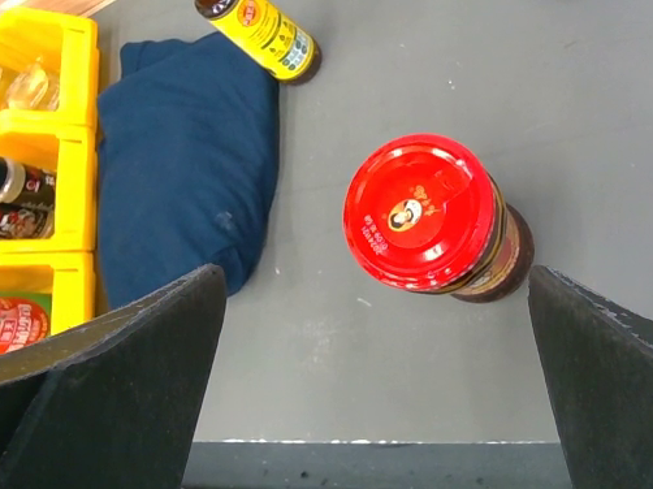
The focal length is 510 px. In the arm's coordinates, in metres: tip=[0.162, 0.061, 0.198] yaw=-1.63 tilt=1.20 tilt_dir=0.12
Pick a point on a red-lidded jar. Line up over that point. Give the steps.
Red-lidded jar: at (431, 225)
Spot straight below the gripper: (448, 300)
Gap right in the picture ≈ -0.001 m
Gap up in the picture ≈ 0.028 m
Picture right, in the arm's axes = (cos(yaw), sin(yaw)) = (cos(-1.63), sin(-1.63)) = (-0.059, -0.998)
Picture up, in the arm's axes = (-sin(yaw), cos(yaw)) = (0.998, -0.059)
Move = gap right × picture right + gap up × picture up = -0.001 × (-0.059, -0.998) + 0.028 × (0.998, -0.059) = (0.028, -0.001) m
Target = tip + move = (0.162, 0.061) + (0.028, -0.001) = (0.190, 0.060) m
Length of the move = √(0.028² + (-0.001)²) = 0.028 m
Lined up before moving (within 0.02 m)? 0.028 ≥ 0.02, so no
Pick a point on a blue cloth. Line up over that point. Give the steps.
Blue cloth: at (187, 151)
Spot straight below the gripper: (448, 300)
Gap right in the picture ≈ -0.227 m
Gap up in the picture ≈ 0.130 m
Picture right, in the arm's axes = (cos(yaw), sin(yaw)) = (cos(-1.63), sin(-1.63)) = (-0.059, -0.998)
Picture up, in the arm's axes = (-sin(yaw), cos(yaw)) = (0.998, -0.059)
Move = gap right × picture right + gap up × picture up = -0.227 × (-0.059, -0.998) + 0.130 × (0.998, -0.059) = (0.143, 0.219) m
Target = tip + move = (0.162, 0.061) + (0.143, 0.219) = (0.305, 0.280) m
Length of the move = √(0.143² + 0.219²) = 0.262 m
Lined up before moving (within 0.02 m)? 0.262 ≥ 0.02, so no
